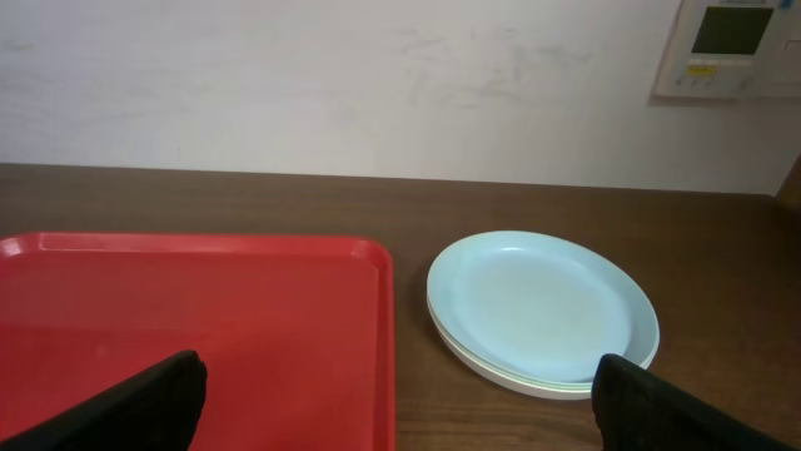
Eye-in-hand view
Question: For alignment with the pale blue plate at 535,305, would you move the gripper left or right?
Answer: right

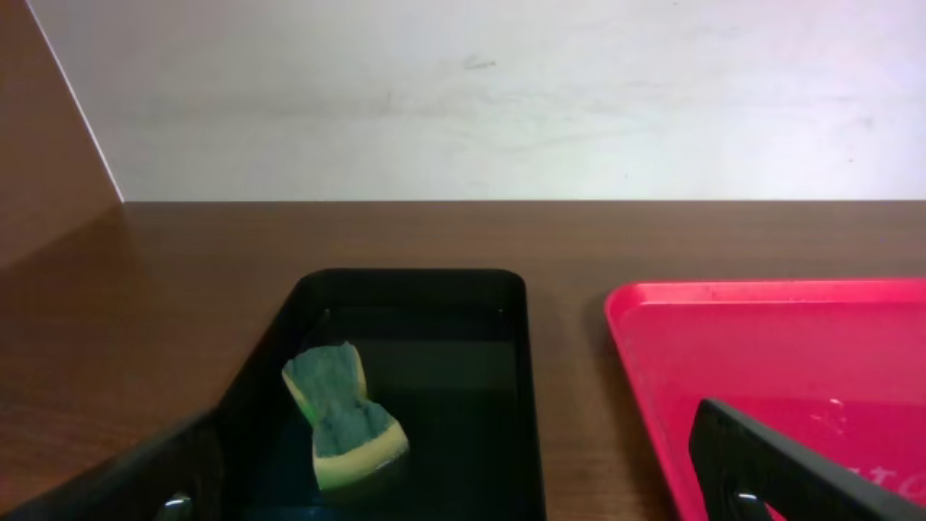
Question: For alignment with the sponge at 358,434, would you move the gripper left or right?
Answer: left

